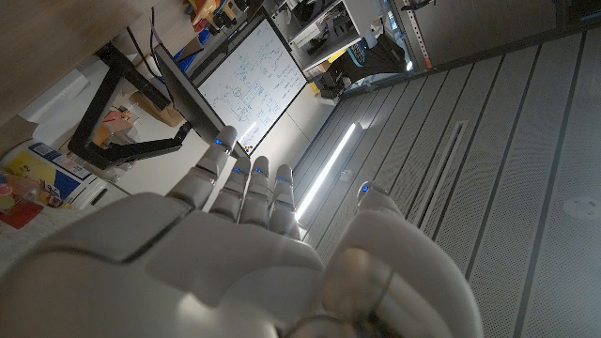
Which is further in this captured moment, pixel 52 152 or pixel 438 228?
pixel 438 228

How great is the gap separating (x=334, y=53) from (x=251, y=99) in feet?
3.141

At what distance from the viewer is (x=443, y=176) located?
148.3 cm

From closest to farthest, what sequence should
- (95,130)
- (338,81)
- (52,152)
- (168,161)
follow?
(95,130) → (52,152) → (168,161) → (338,81)

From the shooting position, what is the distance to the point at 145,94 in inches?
22.16

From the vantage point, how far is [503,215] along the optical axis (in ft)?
3.736

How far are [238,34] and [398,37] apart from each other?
1633 mm

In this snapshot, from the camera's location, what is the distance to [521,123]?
1367 mm

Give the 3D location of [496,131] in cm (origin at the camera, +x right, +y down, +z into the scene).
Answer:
(138.2, -26.9, 143.8)

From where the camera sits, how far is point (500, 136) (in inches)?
55.43

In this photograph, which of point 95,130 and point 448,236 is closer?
point 95,130

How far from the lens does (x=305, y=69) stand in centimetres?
247.3

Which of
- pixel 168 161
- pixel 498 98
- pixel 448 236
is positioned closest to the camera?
pixel 448 236

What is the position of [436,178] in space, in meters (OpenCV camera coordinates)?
(1.009, 0.032, 1.501)

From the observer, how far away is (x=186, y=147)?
2.073 m

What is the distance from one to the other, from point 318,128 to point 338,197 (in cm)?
128.7

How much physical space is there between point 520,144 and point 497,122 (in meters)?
0.243

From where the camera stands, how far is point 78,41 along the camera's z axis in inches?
15.65

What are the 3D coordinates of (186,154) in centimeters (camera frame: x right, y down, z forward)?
(-109.9, -18.1, 207.9)

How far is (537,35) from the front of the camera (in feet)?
5.264

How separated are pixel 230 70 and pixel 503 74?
235.3cm

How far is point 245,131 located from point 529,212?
215.3 centimetres

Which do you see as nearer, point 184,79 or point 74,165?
point 184,79
